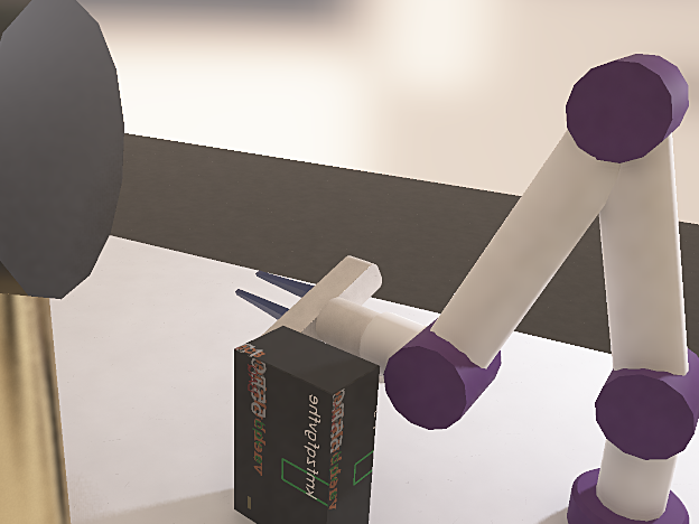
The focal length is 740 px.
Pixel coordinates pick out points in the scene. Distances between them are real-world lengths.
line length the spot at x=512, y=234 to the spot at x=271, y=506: 0.292 m
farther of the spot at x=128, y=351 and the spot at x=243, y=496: The spot at x=128, y=351
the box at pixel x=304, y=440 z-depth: 0.561 m
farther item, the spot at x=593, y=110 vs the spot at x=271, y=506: The spot at x=271, y=506
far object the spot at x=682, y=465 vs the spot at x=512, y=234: The spot at x=682, y=465
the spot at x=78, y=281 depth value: 0.266 m
